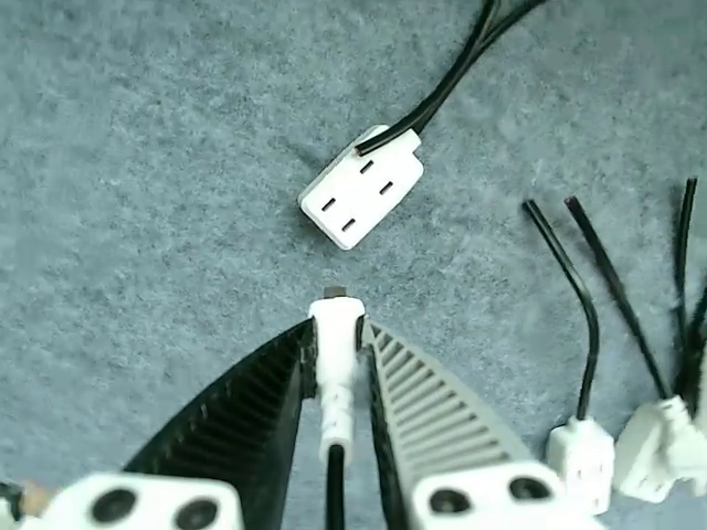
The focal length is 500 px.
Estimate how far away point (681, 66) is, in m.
0.23
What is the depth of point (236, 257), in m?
0.23
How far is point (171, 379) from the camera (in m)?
0.24
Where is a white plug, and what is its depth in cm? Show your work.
Location: (357, 188)
Opposite edges: (319, 228), (415, 132)
Size in the image = sqrt((415 - 319)^2 + (228 - 132)^2) = 136 px
Actual size ≈ 5.7 cm
Depth = focal length * actual size / size in the image = 500 * 5.7 / 136 = 21.0 cm
